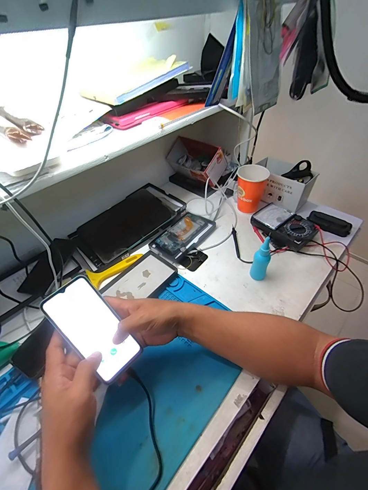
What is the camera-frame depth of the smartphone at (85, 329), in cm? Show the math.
Opposite edges: (59, 288), (125, 371)
True size across the line of sight ≈ 16.6 cm
Size in the image = √((125 − 59)² + (371 − 288)²) = 106 px
Focal length ≈ 230 px
Depth = focal length × true size ÷ size in the image = 230 × 16.6 ÷ 106 = 36.0 cm
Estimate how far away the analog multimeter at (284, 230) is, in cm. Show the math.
Opposite edges: (253, 214), (309, 241)
True size across the line of sight ≈ 17.1 cm
Size in the image = √((309 − 253)² + (241 − 214)²) = 62 px
Depth = focal length × true size ÷ size in the image = 230 × 17.1 ÷ 62 = 63.4 cm
